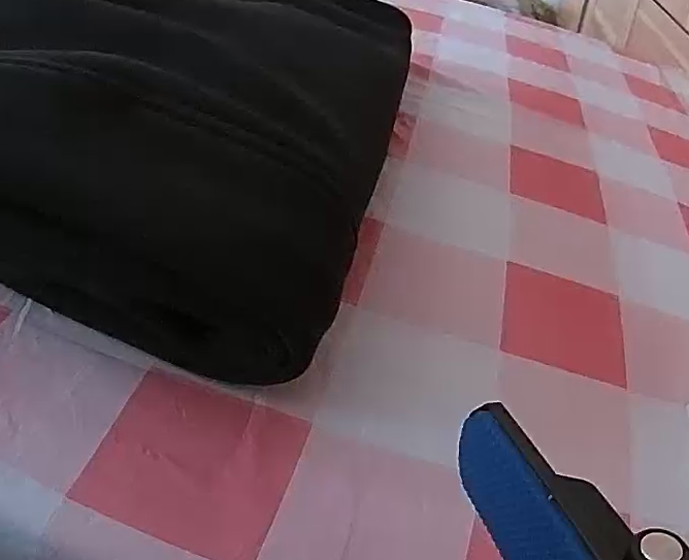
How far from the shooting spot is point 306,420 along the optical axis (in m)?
0.199

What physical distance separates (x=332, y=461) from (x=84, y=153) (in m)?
0.121

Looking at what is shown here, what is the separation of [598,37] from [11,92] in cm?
131.1

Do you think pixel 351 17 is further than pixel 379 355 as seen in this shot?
Yes

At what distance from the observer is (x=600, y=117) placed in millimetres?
427

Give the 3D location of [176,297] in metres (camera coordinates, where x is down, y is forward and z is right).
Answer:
(0.005, 0.180, -0.048)

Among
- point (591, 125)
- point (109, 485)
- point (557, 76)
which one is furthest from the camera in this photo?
point (557, 76)

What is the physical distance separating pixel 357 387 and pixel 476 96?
263 millimetres

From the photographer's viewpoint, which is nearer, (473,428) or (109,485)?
(473,428)

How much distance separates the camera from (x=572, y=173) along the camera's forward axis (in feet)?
1.153

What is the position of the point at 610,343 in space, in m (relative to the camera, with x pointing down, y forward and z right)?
(0.027, 0.251, 0.113)

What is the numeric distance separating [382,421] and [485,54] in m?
0.363

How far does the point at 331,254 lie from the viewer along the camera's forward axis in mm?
194

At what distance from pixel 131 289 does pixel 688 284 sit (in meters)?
0.267

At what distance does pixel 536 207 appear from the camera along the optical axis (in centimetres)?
31.5

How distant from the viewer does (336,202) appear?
20.7 centimetres

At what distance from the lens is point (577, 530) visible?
0.081 m

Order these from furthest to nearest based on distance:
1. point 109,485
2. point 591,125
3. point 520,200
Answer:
1. point 591,125
2. point 520,200
3. point 109,485

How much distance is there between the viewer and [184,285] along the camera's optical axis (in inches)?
6.94

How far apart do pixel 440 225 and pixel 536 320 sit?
65 millimetres

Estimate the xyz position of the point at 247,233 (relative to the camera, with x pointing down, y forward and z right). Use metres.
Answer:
(-0.013, 0.179, -0.028)

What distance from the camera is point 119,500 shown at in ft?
0.543

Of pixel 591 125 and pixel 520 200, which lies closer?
pixel 520 200
